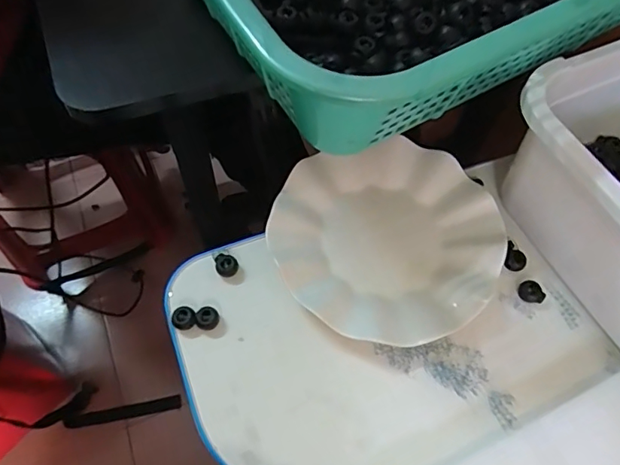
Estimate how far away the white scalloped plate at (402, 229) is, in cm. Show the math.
Edges: (267, 241), (508, 241)
Actual span ≈ 19.8 cm
Span in the image = 508 - 267 = 241 px
Focal length ≈ 490 px
Distance = focal length · actual span / span in the image = 490 · 19.8 / 241 = 40.3 cm
